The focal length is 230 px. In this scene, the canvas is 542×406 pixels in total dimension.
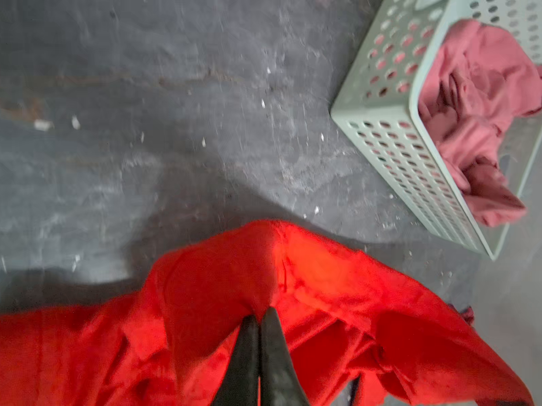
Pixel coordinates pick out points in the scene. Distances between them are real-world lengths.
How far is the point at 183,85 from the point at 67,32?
61mm

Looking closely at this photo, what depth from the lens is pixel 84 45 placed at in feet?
0.38

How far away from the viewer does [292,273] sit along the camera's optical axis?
230mm

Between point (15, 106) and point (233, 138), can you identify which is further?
point (233, 138)

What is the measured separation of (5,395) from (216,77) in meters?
0.20

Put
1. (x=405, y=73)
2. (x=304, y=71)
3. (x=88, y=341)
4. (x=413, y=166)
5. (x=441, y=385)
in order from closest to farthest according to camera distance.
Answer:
(x=88, y=341)
(x=405, y=73)
(x=304, y=71)
(x=413, y=166)
(x=441, y=385)

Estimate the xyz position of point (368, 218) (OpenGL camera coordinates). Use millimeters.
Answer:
(123, -18, -296)

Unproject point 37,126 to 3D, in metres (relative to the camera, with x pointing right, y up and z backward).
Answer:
(-0.122, 0.037, -0.112)

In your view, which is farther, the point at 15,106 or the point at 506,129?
the point at 506,129

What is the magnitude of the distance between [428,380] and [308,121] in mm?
307

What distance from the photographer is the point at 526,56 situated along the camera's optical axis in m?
0.31

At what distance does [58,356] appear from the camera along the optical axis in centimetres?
12.0

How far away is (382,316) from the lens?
0.31m

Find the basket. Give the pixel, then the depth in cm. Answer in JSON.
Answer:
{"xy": [390, 140], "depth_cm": 20.2}

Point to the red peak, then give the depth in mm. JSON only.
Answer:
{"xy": [323, 281], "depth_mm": 250}

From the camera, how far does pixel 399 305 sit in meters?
0.31

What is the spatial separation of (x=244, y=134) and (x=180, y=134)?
0.05 metres

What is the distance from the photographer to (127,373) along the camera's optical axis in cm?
14.9

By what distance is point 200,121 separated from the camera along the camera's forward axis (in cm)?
15.6
